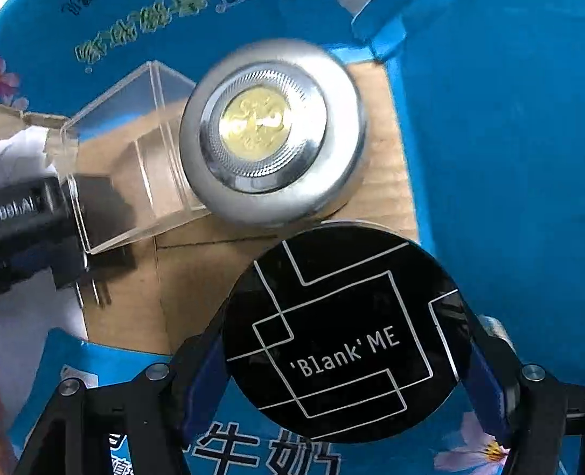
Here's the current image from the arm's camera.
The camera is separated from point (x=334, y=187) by 10.6 cm.
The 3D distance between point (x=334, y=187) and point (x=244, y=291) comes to 4.3 cm.
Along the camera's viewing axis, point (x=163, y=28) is 12.4 cm out.
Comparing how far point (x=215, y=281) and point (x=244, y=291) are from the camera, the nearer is point (x=244, y=291).
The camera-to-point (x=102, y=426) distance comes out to 7.0 cm.
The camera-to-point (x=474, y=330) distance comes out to 8.7 cm.
